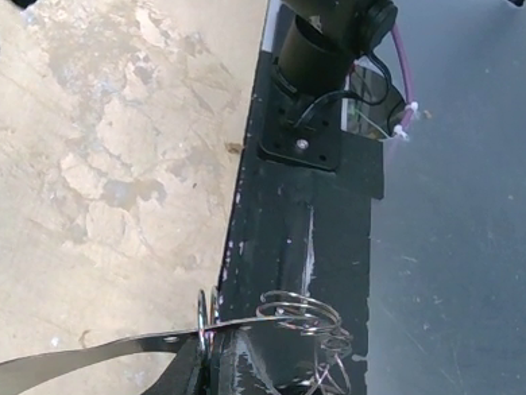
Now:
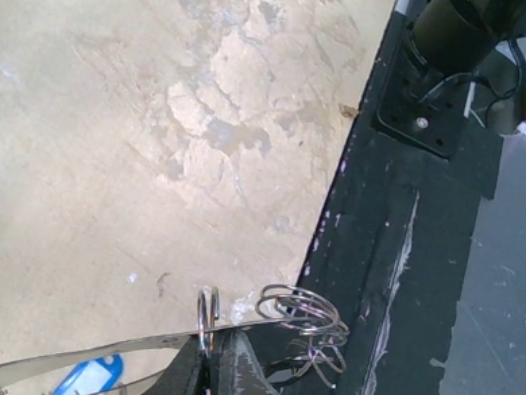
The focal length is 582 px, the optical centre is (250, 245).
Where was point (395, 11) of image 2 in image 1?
[262, 50]
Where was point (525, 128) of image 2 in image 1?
[401, 129]
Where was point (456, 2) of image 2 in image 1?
[307, 34]
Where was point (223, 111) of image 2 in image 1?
[116, 171]
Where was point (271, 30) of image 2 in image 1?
[149, 90]
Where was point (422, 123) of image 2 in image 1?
[303, 144]
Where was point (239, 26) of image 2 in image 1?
[118, 92]
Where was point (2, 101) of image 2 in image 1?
out of view
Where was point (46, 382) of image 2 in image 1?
out of view
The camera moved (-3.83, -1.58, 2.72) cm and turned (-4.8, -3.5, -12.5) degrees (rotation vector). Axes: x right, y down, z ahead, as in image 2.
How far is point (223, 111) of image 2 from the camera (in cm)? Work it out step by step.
Same point in image 1: (116, 171)
Lens distortion: small
Without the rotation = (116, 171) rotated by (4.8, 3.5, 12.5) degrees = (175, 99)
Shift in x = 175 - 223 = -48 px
Pixels from centre = 175 - 250 = -75 px
Depth = (focal length × move right - pixels from centre × move ahead) / shift = (582 × (-3.83) - (-75) × 2.72) / (-48) = (-2229.06 - (-204)) / (-48) = -2025.06 / (-48) = 42.2 cm
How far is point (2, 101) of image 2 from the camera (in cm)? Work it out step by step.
Same point in image 1: out of view, so can't triangulate
Estimated depth ≈ 36.6 cm
